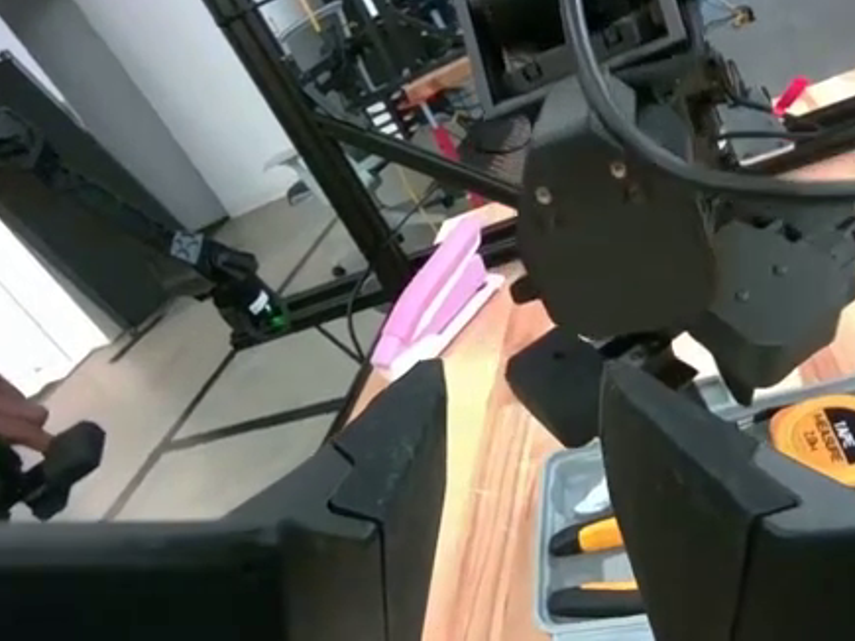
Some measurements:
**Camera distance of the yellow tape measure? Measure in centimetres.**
Approximately 32.4cm.

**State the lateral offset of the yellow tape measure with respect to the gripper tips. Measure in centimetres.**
16.9cm to the right.

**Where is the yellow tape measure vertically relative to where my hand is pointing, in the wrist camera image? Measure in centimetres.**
12.9cm down.

